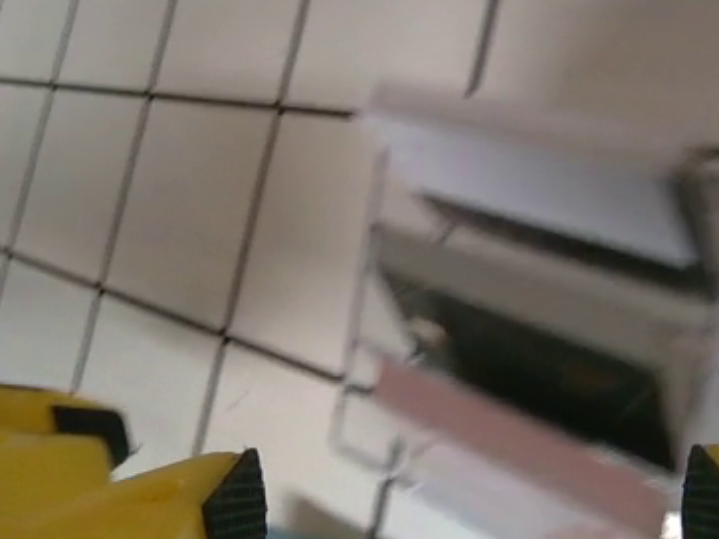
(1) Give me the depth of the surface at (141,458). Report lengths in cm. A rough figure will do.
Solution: The surface at (141,458) sits about 37cm away.
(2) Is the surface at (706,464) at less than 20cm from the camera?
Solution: Yep
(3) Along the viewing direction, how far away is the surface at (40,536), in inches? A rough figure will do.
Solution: That's 3in.
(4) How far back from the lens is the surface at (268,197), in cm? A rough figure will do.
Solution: Close to 34cm.
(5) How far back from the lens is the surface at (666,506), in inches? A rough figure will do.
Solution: Approximately 6in.
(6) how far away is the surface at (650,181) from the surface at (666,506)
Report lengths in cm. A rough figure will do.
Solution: I'd say 7cm.
